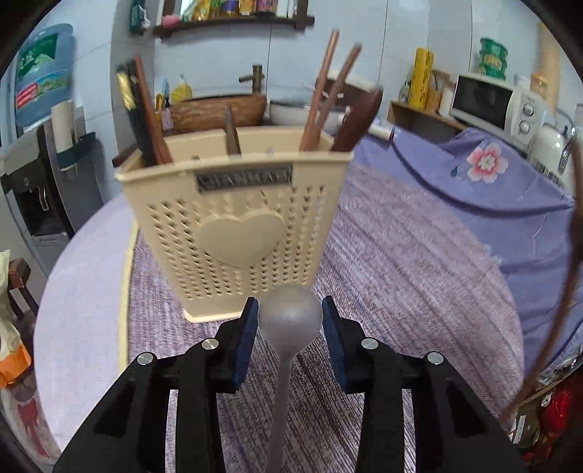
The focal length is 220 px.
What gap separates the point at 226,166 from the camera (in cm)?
10.6

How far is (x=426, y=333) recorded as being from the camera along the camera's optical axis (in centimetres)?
19.4

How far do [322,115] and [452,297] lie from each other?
0.870 feet

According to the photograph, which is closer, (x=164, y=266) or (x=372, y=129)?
(x=164, y=266)

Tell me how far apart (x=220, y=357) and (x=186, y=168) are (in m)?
0.088

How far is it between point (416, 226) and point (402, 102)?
103.5 centimetres

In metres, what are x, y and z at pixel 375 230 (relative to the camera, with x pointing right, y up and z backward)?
(0.129, 0.021, -0.327)

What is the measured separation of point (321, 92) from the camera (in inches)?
6.02

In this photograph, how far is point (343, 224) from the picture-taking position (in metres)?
0.330

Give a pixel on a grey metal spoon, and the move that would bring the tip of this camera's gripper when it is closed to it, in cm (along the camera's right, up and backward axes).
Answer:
(290, 317), offset (0.0, -0.1, 2.4)

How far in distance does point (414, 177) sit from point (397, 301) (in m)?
0.566

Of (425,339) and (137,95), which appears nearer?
(137,95)

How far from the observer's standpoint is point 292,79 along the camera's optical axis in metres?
0.882

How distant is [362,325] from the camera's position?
20.6 centimetres

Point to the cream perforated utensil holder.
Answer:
(233,218)

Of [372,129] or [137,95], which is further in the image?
[372,129]

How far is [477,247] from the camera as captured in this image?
1.044 feet

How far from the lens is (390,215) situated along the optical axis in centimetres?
36.6

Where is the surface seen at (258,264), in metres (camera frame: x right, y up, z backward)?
(-0.024, -0.014, -0.163)
